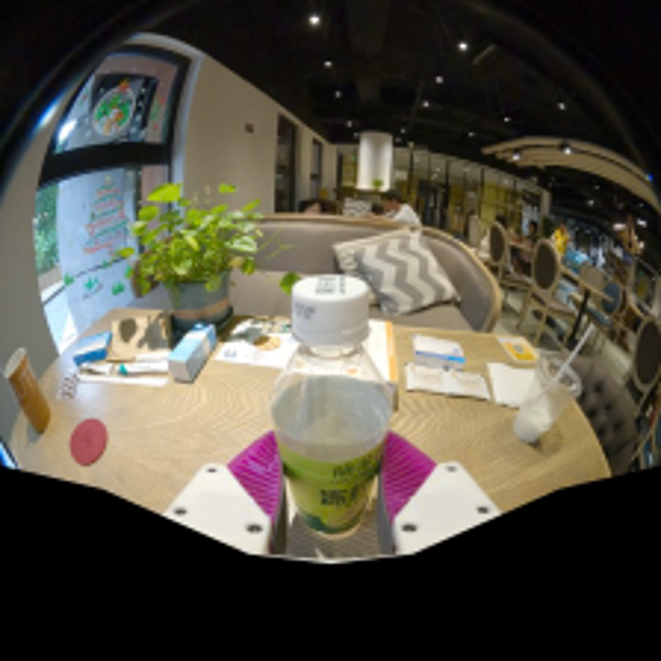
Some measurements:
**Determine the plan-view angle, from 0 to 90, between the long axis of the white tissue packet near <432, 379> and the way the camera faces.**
About 80 degrees.

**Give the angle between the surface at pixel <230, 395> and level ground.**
About 0 degrees.

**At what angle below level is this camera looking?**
About 31 degrees.

